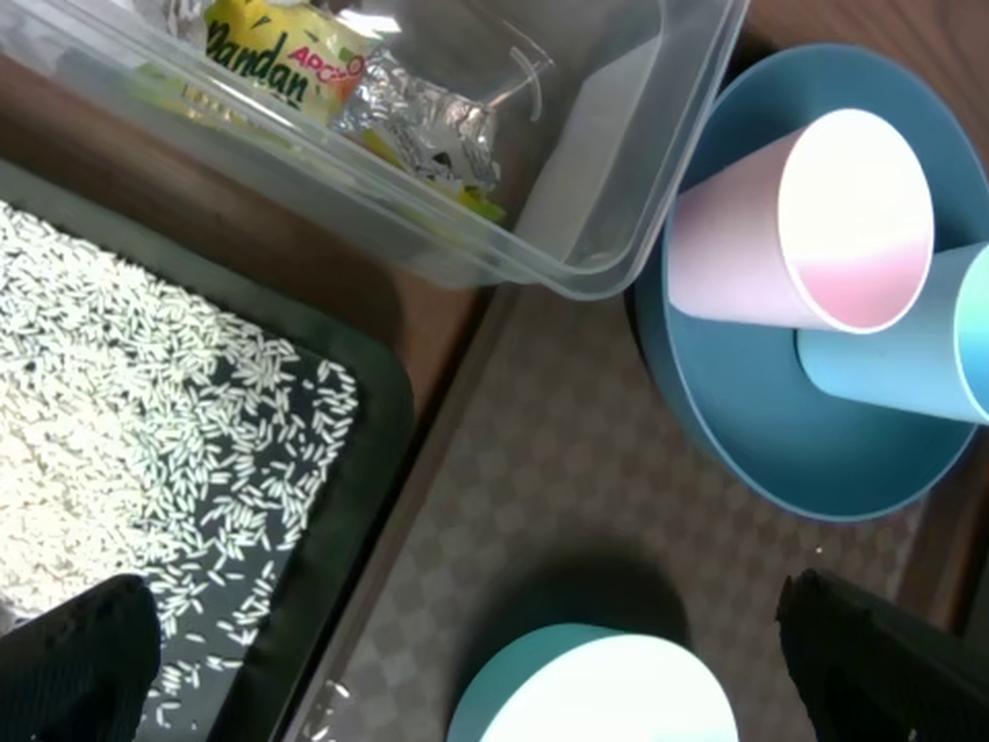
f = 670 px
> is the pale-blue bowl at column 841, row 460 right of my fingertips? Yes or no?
Yes
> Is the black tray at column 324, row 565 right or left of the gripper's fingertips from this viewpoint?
Left
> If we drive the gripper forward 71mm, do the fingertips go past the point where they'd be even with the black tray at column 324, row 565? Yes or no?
No
